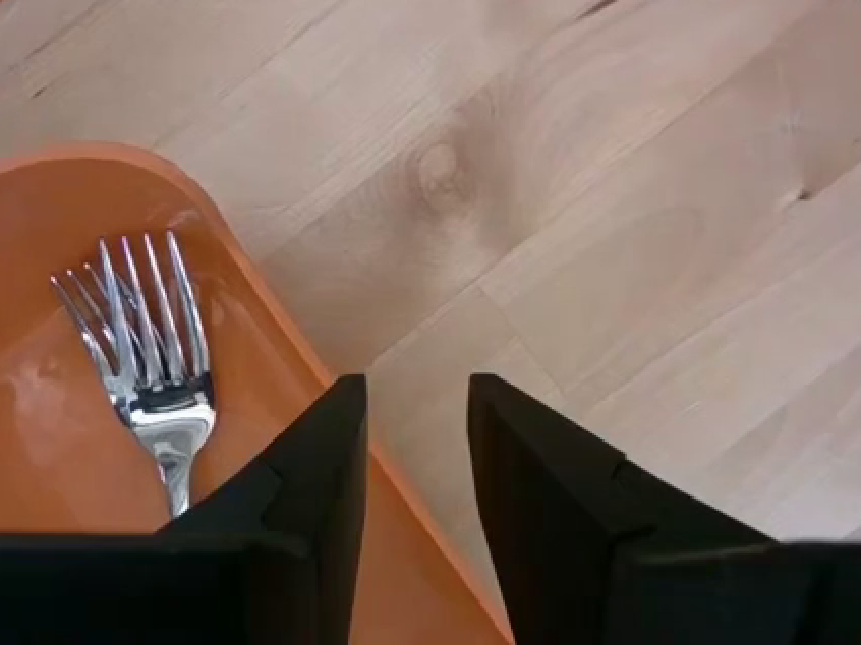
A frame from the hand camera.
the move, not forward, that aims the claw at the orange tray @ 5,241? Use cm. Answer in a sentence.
Getting the TCP in line with the orange tray @ 5,241 takes 9.3 cm left and 1.2 cm up.
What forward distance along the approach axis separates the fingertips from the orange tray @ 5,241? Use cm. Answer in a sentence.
The orange tray @ 5,241 lies ahead of the gripper tips, along the gripper axis, by 5.3 cm.
